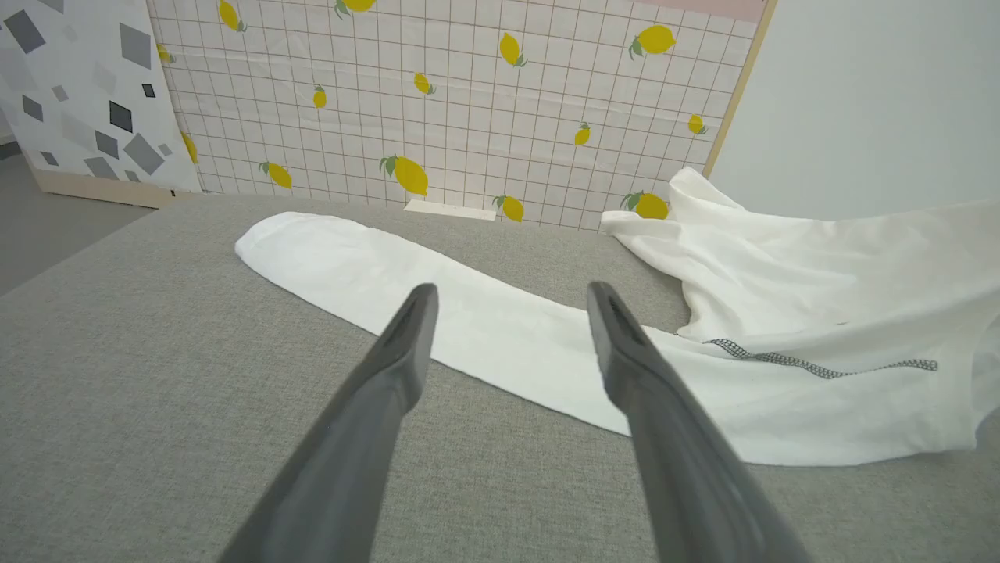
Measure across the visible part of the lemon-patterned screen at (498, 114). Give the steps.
Actual size: about 127.4 cm
Edge pixels: (175, 114), (725, 114)
Size in the image = 725 - 175 = 550 px
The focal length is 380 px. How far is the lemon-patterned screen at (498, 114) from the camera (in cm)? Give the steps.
Depth = focal length * actual size / size in the image = 380 * 127.4 / 550 = 88.0 cm
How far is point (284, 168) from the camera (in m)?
0.96
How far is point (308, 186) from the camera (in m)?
0.99
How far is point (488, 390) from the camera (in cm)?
23.5
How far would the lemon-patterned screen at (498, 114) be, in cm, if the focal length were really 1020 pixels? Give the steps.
Depth = focal length * actual size / size in the image = 1020 * 127.4 / 550 = 236.3 cm
